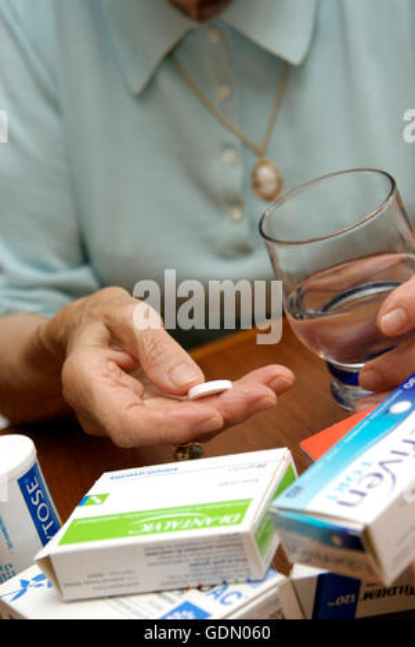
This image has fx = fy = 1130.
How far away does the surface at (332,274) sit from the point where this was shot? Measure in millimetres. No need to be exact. 593
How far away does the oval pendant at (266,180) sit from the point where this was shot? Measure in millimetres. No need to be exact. 803
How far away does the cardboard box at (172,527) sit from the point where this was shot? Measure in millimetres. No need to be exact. 493
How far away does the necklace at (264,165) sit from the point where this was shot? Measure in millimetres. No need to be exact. 803
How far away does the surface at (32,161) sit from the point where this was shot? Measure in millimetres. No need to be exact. 818
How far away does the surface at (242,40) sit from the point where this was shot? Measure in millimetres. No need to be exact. 794
